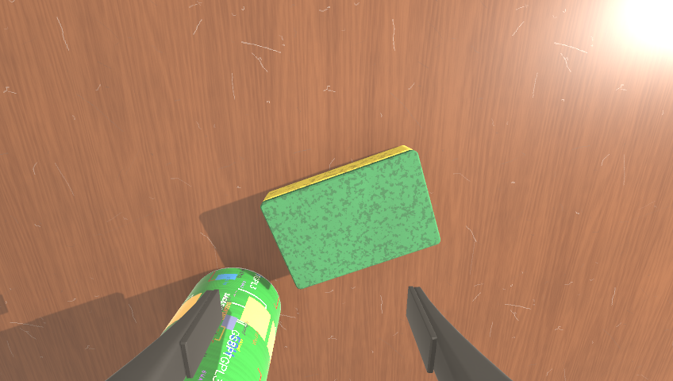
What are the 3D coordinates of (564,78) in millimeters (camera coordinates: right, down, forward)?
(162, -79, 204)

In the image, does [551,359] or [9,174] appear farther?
[551,359]

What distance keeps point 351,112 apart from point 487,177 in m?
0.118

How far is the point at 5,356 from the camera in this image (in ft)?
0.817

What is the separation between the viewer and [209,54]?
18.9 centimetres

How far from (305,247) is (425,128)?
0.122 m

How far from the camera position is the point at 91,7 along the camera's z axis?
179 mm

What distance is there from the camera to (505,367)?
10.97 inches

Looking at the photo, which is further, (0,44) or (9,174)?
(9,174)

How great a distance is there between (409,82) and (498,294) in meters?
0.200

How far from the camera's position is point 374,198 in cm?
19.3

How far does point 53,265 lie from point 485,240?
348mm

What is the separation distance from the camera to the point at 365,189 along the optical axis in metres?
0.191

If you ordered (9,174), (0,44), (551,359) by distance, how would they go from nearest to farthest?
(0,44)
(9,174)
(551,359)

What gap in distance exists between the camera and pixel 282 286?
24.2cm

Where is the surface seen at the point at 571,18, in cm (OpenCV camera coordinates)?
(15.8, -11.6, 19.3)

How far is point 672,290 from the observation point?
26.2 cm
